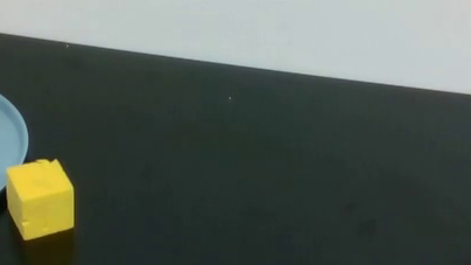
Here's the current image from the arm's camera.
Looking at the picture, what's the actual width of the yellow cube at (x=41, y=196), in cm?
3.4 cm.
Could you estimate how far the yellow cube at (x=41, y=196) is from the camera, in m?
0.335 m.
